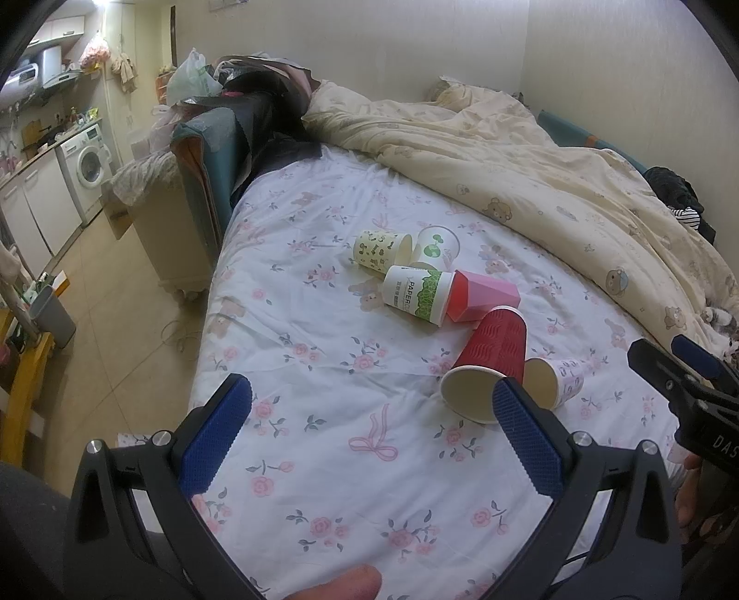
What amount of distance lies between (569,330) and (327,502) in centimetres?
40.8

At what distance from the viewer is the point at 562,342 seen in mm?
356

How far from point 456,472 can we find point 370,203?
49.9cm

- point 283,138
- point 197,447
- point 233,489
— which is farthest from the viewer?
point 283,138

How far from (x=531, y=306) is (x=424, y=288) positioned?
20.6 cm

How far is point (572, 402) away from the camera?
0.933 feet

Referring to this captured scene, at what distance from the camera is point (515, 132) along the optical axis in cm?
95.0

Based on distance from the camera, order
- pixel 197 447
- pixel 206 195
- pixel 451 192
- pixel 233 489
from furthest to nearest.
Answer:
pixel 451 192 > pixel 206 195 > pixel 233 489 > pixel 197 447

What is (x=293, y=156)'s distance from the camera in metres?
0.73

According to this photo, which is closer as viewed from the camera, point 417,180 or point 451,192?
point 451,192

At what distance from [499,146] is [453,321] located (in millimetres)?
751

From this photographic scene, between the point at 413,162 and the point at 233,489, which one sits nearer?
the point at 233,489

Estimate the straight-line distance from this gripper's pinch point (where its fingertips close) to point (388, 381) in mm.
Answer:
186

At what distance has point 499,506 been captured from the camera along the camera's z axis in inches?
7.94

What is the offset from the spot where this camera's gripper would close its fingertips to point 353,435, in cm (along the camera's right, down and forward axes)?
(-1.8, 10.3, 12.6)

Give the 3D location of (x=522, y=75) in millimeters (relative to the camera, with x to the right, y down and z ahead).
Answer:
(948, -1389, 1194)

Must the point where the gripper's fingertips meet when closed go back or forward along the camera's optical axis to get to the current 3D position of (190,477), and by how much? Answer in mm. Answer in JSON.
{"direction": "back", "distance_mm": 73}

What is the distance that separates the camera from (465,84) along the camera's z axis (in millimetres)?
1178

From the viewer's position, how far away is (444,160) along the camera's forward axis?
610 mm

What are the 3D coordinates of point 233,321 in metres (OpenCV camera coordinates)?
(-0.171, 0.032, 0.324)

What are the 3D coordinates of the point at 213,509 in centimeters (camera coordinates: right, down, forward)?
(-13.7, 18.5, 16.5)

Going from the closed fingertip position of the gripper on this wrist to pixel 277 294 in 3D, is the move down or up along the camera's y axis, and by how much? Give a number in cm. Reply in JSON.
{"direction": "up", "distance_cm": 3.8}

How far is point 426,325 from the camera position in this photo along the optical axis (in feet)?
1.19

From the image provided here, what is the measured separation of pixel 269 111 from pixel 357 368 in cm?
90.0

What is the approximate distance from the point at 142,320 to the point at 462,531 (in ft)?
4.09

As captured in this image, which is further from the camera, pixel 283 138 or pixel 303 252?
pixel 283 138

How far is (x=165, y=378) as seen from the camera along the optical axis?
74.3cm
